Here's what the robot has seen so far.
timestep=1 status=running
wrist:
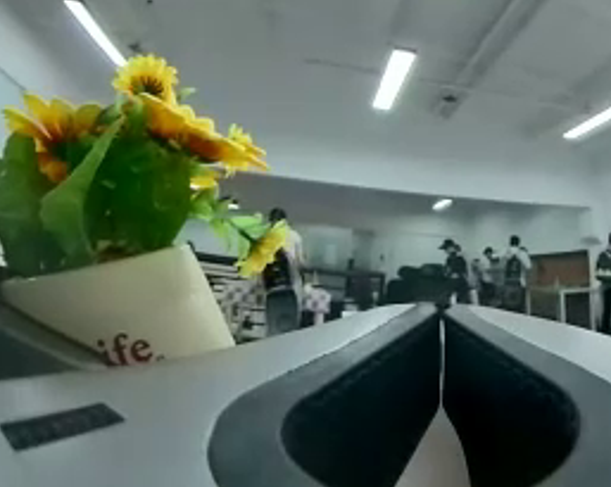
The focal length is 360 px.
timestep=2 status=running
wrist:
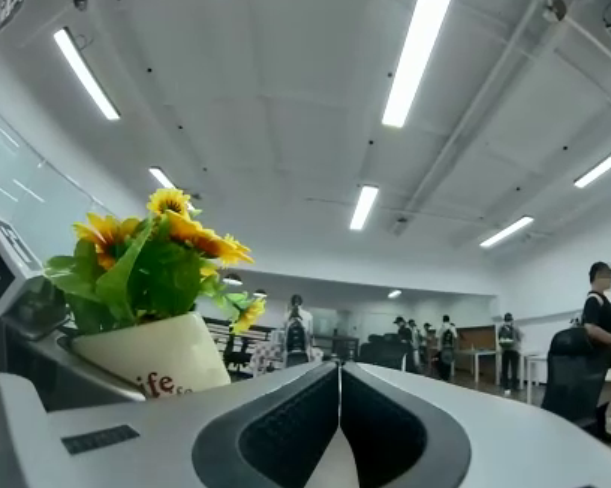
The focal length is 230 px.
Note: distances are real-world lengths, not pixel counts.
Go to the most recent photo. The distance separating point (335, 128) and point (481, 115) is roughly 1.9 m.
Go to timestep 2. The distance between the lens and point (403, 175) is 3.4 m.
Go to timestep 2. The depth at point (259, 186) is 4.5 m.
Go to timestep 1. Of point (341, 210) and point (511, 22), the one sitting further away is point (341, 210).
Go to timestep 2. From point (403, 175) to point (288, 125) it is 2.0 m.
